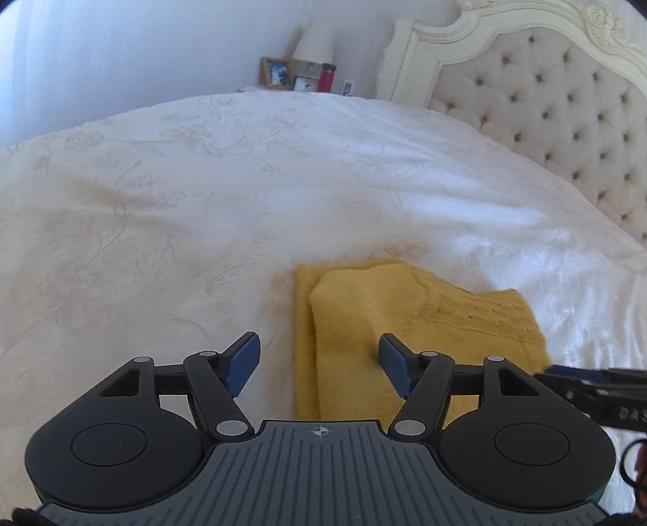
Question: Please tell me the depth of the lamp as seen from the camera. (Unit: inches)
It may not be in the frame, in which case answer 'NOT_FOUND'.
Answer: around 45.3 inches

Question: In terms of distance from the camera, by what margin does the white bedspread at (202,211) exceed the surface at (521,315)? (Unit: inches)
It may not be in the frame, in which case answer 'NOT_FOUND'.
Answer: around 1.4 inches

Question: depth of the small mustard-yellow knit garment at (388,320)
(Unit: inches)
It may not be in the frame, in which case answer 'NOT_FOUND'.
Answer: around 6.9 inches

